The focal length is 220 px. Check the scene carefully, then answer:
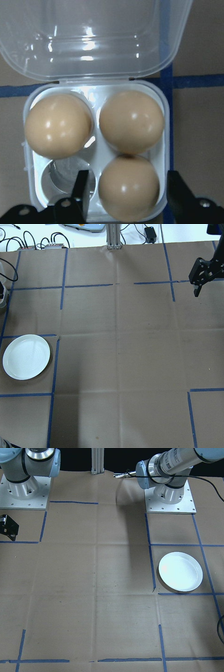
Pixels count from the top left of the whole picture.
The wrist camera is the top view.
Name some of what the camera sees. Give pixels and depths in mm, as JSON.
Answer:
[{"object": "egg", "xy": [129, 188], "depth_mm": 133}]

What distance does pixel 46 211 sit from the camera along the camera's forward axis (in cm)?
10.2

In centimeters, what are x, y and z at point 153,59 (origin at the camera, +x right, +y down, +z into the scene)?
(3.3, -4.2, 17.6)

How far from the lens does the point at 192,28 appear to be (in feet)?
0.572

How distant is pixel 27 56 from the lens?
0.176 m

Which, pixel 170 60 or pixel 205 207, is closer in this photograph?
pixel 205 207

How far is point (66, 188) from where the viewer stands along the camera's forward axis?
0.573 ft

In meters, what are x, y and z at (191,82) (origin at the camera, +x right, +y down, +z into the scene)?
(0.065, -0.024, 0.179)

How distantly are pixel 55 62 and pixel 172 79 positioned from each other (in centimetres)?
9.7

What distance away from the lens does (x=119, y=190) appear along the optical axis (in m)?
0.133

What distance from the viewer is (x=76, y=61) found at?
0.572ft

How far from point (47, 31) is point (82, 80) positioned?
55 mm

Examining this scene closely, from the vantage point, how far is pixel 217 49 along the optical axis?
176 millimetres

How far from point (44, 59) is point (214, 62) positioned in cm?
13.8

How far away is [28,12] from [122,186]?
0.149 meters

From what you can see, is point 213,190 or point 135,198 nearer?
point 135,198

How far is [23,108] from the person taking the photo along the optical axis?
0.599 feet
